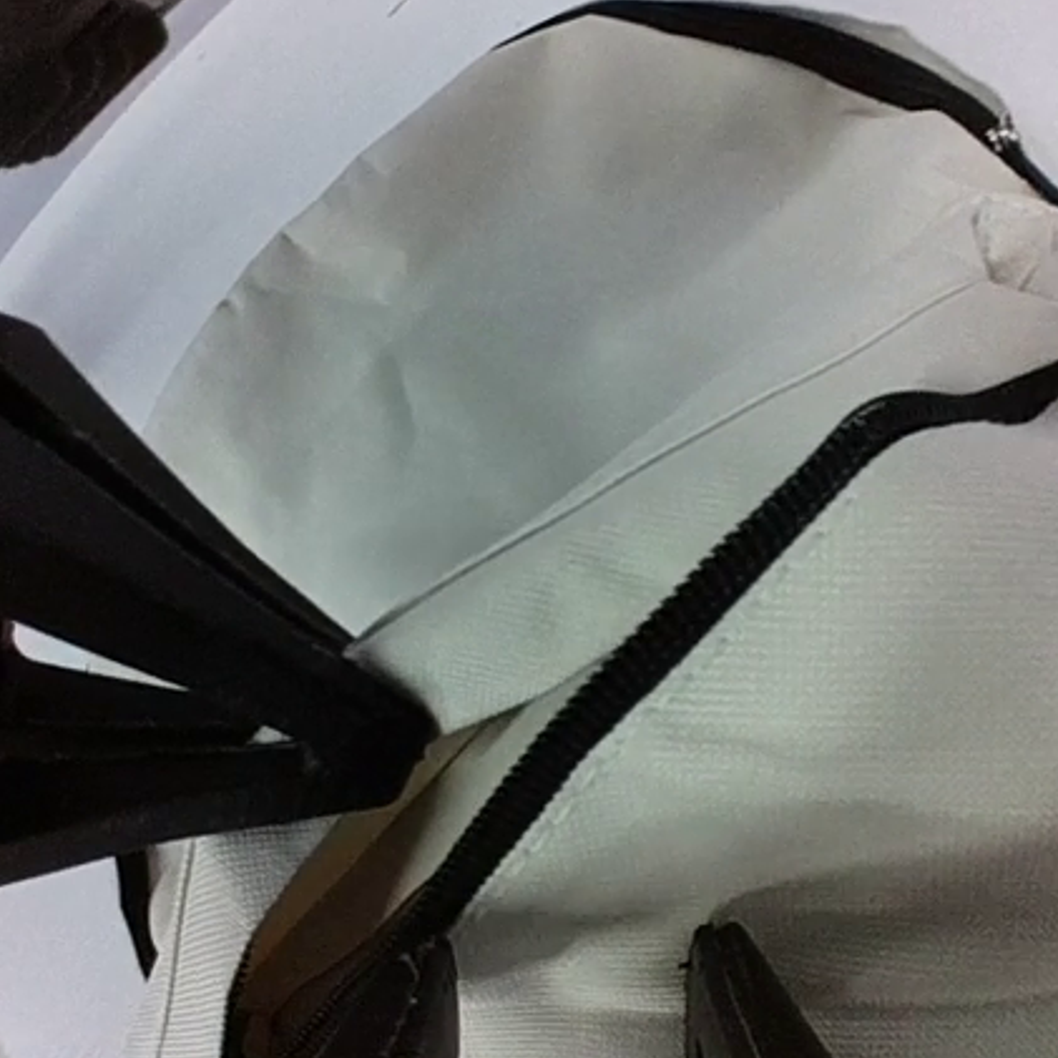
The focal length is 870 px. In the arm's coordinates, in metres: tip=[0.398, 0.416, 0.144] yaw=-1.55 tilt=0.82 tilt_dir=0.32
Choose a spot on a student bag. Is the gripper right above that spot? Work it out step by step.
Student bag: pixel (624, 348)
Where the gripper would land: (748, 862)
Offset right in the image ≈ -0.016 m
Offset up in the image ≈ 0.126 m
Image right, in the arm's axes = (cos(yaw), sin(yaw)) = (cos(-1.55), sin(-1.55)) = (0.021, -1.000)
Image up, in the arm's axes = (-sin(yaw), cos(yaw)) = (1.000, 0.021)
Move = offset right * image right + offset up * image up = -0.016 * (0.021, -1.000) + 0.126 * (1.000, 0.021) = (0.126, 0.019) m
New position = tip + move = (0.398, 0.416) + (0.126, 0.019) = (0.524, 0.435) m
Distance to move = sqrt(0.126^2 + 0.019^2) = 0.127 m
Lined up (within 0.02 m)? 0.127 >= 0.02, so no
